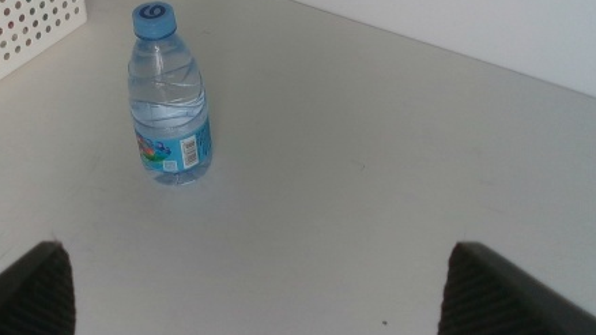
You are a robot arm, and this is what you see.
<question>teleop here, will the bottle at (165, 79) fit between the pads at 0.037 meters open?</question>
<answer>No.</answer>
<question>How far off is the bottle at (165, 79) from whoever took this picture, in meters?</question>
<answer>About 0.468 meters.</answer>
